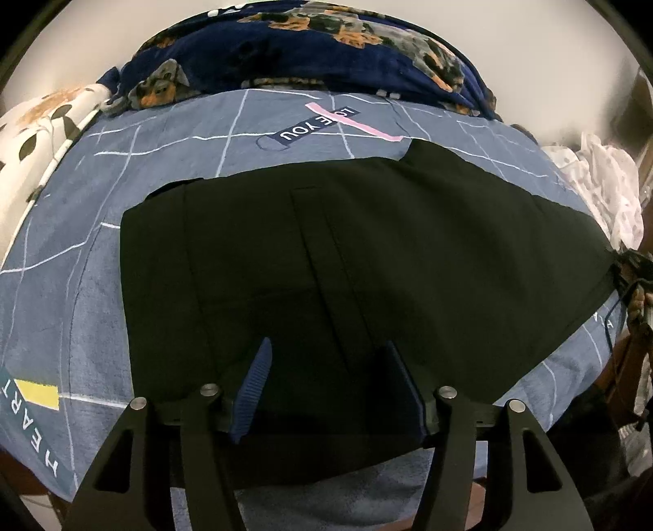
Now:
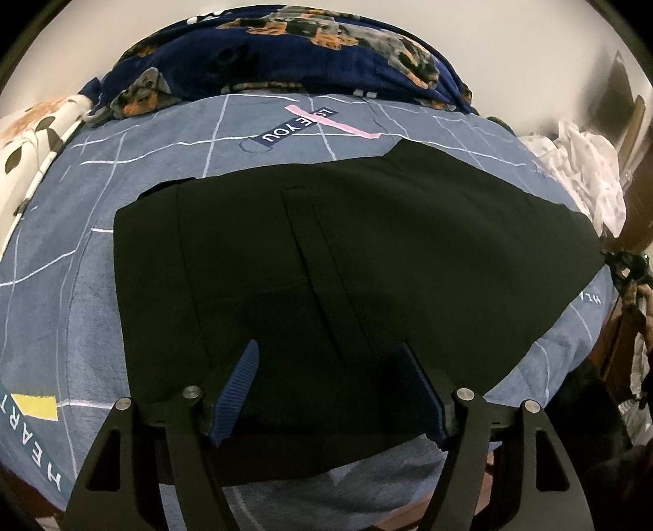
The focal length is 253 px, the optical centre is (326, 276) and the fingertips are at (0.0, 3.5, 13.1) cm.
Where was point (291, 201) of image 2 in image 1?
[300, 202]
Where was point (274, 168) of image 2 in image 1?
[285, 167]
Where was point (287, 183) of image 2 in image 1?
[298, 183]
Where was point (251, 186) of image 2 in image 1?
[260, 185]
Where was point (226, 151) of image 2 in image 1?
[242, 148]
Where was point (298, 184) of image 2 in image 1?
[309, 184]
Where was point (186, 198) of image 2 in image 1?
[194, 198]
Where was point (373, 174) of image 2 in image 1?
[385, 175]
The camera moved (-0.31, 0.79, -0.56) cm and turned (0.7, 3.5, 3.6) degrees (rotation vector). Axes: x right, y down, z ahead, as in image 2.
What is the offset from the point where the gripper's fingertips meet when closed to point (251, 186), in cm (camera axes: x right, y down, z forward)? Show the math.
Match in image 1: (260, 185)
Lens distortion: too large to triangulate
Depth: about 15.2 cm
Right of the camera: about -4.9 cm
Down from the camera: about -5.9 cm
From the fingertips = (right, down, depth) - fingertips = (-4.9, -5.9, 15.2) - (0.0, 3.5, 13.1) = (-4.9, -9.4, 2.1) cm
Would the fingertips close on that exact spot? no
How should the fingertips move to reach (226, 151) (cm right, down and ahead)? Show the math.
Match in image 1: (242, 148)
Lens distortion: too large to triangulate
Depth: about 21.9 cm
Right of the camera: about -10.2 cm
Down from the camera: about -12.7 cm
From the fingertips = (right, down, depth) - fingertips = (-10.2, -12.7, 21.9) - (0.0, 3.5, 13.1) = (-10.2, -16.2, 8.8) cm
Would the fingertips close on that exact spot? no
